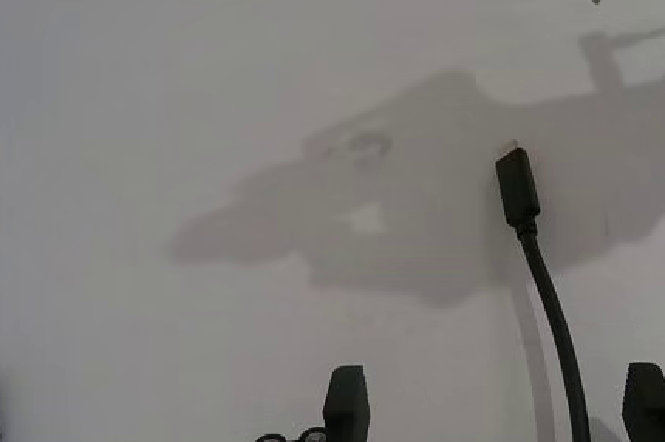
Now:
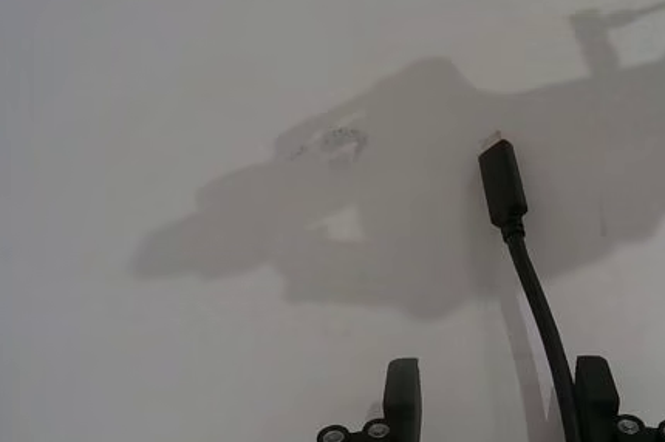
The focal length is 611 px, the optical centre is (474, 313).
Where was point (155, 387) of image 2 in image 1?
[187, 363]
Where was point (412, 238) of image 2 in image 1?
[430, 234]
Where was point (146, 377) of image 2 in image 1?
[179, 354]
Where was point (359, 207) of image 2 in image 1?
[382, 205]
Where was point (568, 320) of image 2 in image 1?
[572, 312]
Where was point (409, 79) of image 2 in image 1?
[431, 90]
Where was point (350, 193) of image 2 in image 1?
[374, 192]
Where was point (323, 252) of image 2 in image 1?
[348, 244]
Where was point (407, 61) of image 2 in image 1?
[430, 73]
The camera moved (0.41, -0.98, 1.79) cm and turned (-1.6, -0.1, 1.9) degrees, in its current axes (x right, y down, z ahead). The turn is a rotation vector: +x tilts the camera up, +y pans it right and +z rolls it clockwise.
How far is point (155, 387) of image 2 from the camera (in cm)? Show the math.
Same point in image 1: (187, 363)
Lens distortion: small
With the camera's turn undone = (187, 363) rotated by (1.6, 0.1, -1.9) degrees = (190, 355)
Parallax in x = 190 − 155 = 35 px
Pixels from centre = 190 − 474 = -284 px
Depth = (focal length × move right − pixels from centre × move ahead) / parallax = (611 × 0.41 − (-284) × 1.79) / 35 = (250.51 − (-508.36)) / 35 = 758.87 / 35 = 21.7 cm
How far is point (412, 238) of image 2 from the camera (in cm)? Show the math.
Same point in image 1: (430, 234)
Lens distortion: small
With the camera's turn undone = (430, 234) rotated by (1.6, 0.1, -1.9) degrees = (428, 218)
Parallax in y = 218 − 238 = -20 px
Pixels from centre = 218 − 313 = -95 px
Depth = (focal length × move down − pixels from centre × move ahead) / parallax = (611 × (-0.98) − (-95) × 1.79) / (-20) = (-598.78 − (-170.05)) / (-20) = -428.73 / (-20) = 21.4 cm
